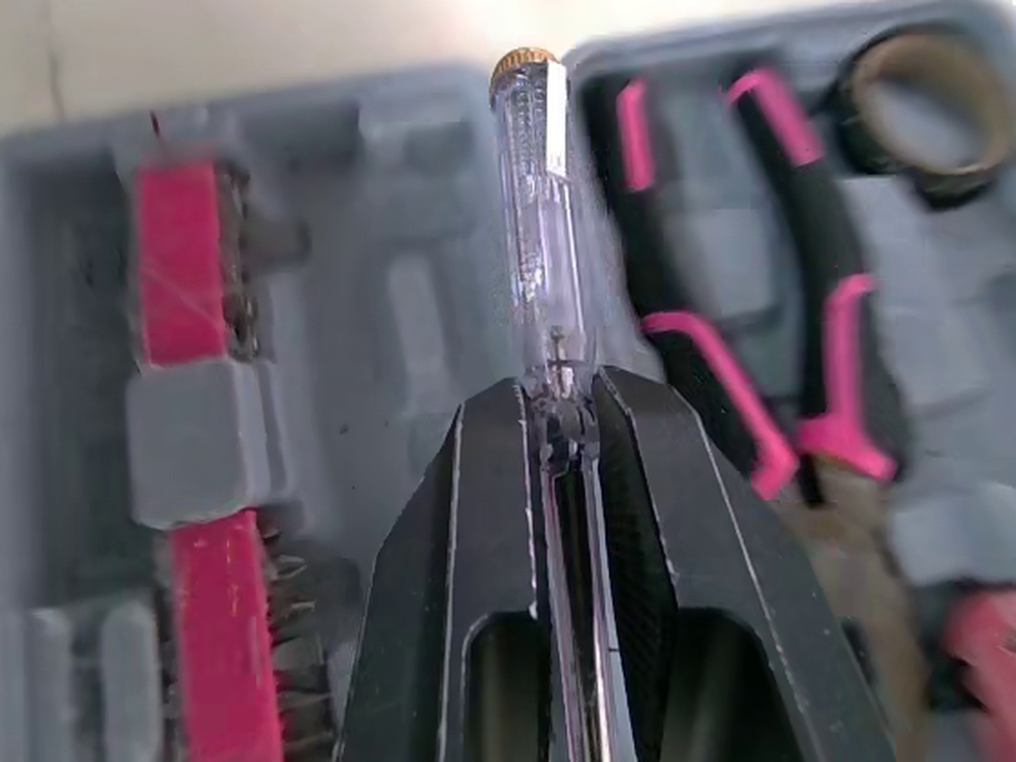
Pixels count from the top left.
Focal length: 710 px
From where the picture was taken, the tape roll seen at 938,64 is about 169 millimeters away.
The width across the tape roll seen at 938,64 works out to 43 millimeters.
